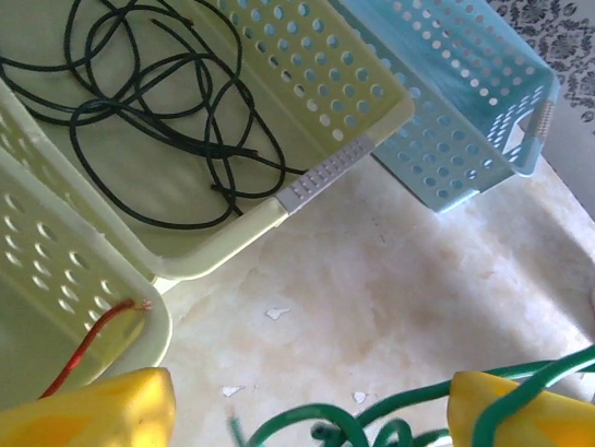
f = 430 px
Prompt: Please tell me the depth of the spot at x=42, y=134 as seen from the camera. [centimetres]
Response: ~15.4 centimetres

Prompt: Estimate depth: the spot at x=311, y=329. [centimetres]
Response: ~26.3 centimetres

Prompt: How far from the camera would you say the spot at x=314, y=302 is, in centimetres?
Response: ~27.4 centimetres

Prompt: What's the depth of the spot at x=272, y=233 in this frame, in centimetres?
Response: ~28.3 centimetres

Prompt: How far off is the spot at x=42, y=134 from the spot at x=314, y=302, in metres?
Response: ~0.178 metres

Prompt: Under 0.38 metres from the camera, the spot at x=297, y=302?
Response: yes

